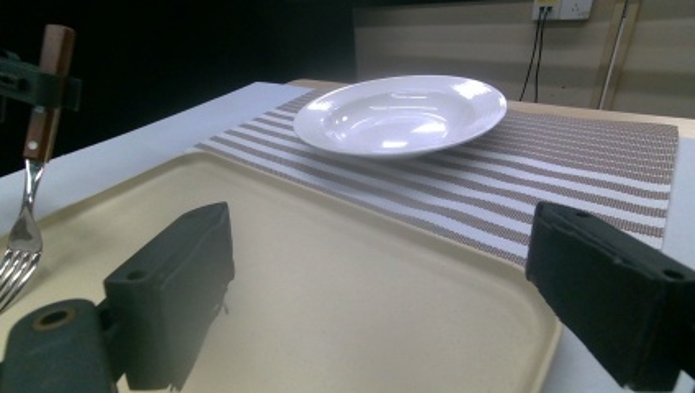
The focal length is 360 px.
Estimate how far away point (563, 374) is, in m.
0.157
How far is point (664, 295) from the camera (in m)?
0.062
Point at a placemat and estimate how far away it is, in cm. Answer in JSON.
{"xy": [464, 192], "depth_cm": 28.1}
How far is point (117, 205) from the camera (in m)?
0.337
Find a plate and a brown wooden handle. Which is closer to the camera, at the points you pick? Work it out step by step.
Plate: pixel (404, 117), depth ≈ 40.6 cm
Brown wooden handle: pixel (59, 36), depth ≈ 25.0 cm
Comparison: 25.0 < 40.6
Closer: brown wooden handle
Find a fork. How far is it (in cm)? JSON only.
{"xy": [25, 243], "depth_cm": 26.1}
